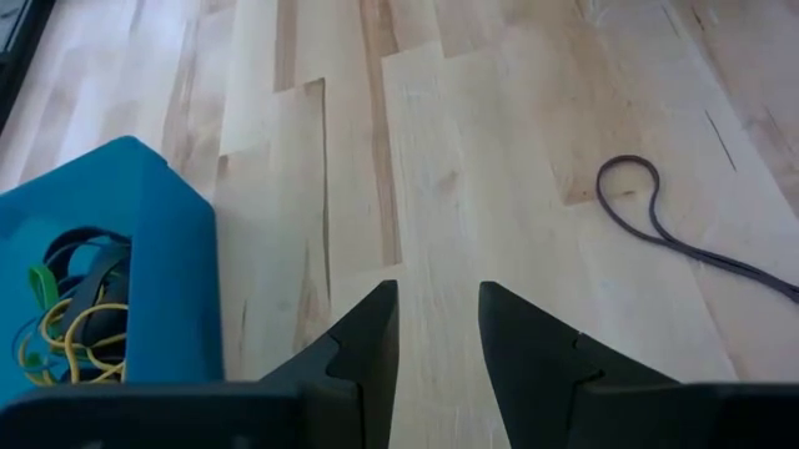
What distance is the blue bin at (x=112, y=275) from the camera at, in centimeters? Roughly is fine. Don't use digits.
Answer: twenty-three centimetres
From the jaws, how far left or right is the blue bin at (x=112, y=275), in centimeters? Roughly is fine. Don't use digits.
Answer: eighteen centimetres left
